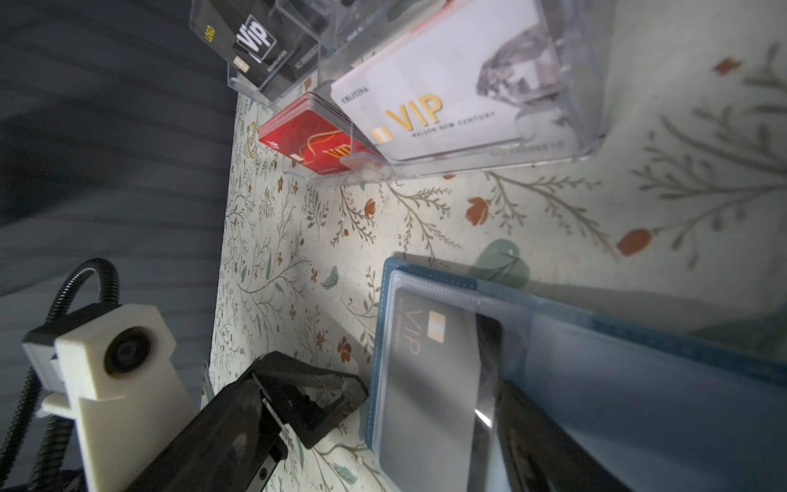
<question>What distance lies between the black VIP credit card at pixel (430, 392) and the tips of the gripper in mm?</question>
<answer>34 millimeters</answer>
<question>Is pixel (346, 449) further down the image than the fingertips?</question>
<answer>yes</answer>
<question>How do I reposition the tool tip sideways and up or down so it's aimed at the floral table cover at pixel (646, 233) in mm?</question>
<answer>78 millimeters to the right; 54 millimeters up</answer>
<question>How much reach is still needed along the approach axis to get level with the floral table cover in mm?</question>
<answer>9 millimeters</answer>
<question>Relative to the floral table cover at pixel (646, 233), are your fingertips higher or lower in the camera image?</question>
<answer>lower</answer>
